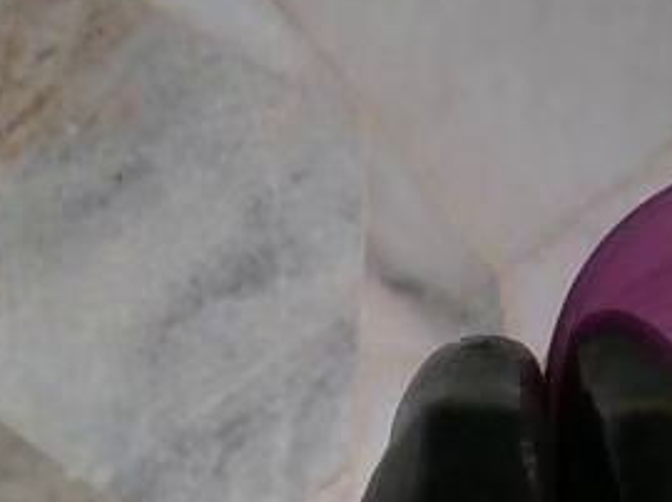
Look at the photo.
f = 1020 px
depth offset point (53, 378) relative to point (633, 110) = 11.3 centimeters.
which farther point (83, 142) vs point (551, 115) = Point (83, 142).
point (299, 478) depth from viewpoint = 71.2 centimeters.
estimated 3D distance, point (299, 478) to point (499, 1) = 36.3 centimeters.
